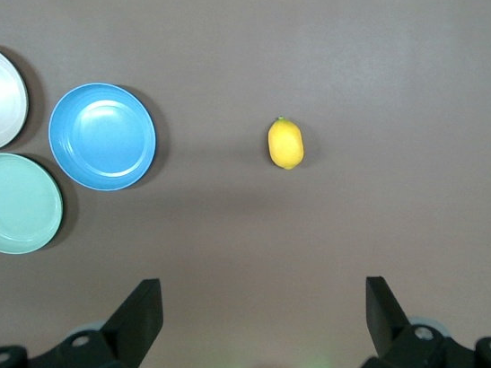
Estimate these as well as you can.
Fingertips: closer than 0.9 m to the smooth oval yellow lemon? Write 1 for yes and 0 for no. Answer: 1
